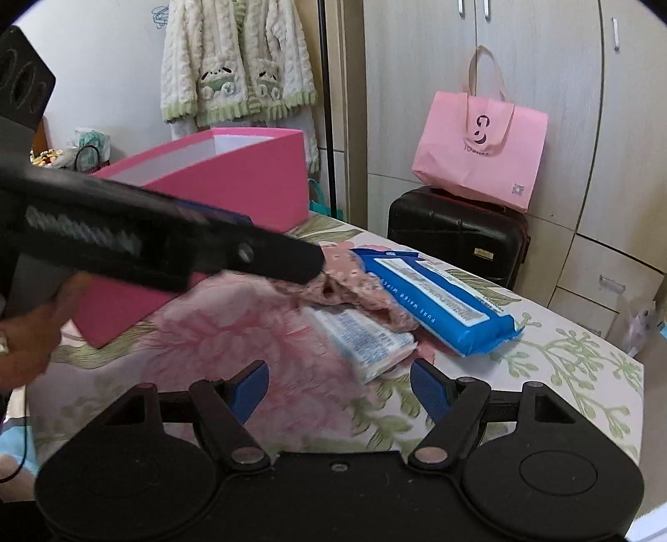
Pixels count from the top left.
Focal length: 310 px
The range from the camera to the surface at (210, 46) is 68.8 centimetres.
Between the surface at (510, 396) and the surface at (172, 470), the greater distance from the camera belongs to the surface at (510, 396).
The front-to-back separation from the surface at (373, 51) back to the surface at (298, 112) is 32.2 centimetres.
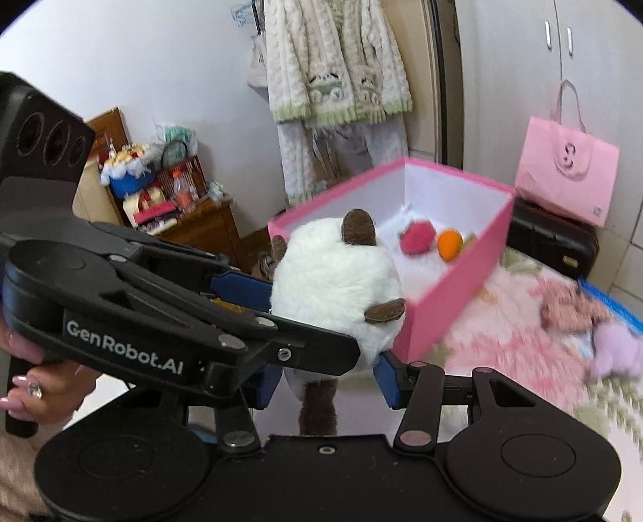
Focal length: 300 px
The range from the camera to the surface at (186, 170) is 116.6 centimetres.
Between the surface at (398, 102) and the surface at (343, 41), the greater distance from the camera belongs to the surface at (398, 102).
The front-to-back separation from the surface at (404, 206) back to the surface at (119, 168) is 36.9 centimetres.
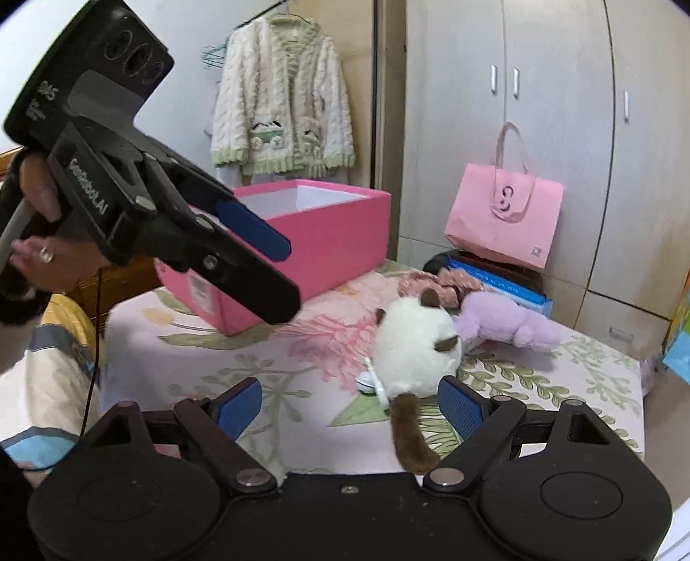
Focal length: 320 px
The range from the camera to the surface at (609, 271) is 75.9 centimetres.
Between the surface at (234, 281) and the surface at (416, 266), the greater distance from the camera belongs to the surface at (416, 266).
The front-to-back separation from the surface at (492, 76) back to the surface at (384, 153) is 47.0 centimetres.
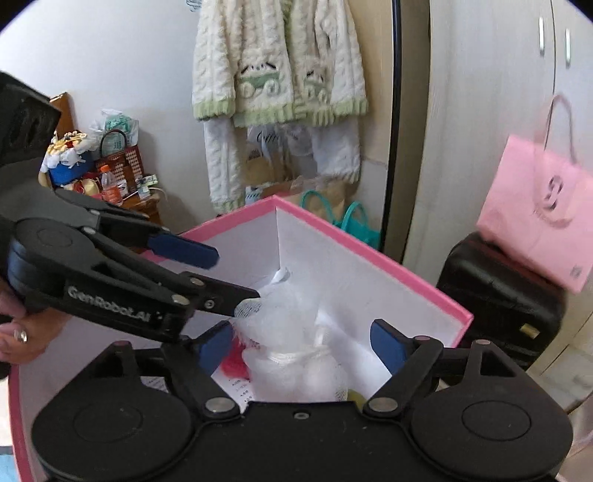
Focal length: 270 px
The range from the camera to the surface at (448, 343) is 15.5 centimetres.
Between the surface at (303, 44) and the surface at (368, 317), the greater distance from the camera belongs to the surface at (303, 44).
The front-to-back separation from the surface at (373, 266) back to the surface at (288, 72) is 46.2 centimetres.
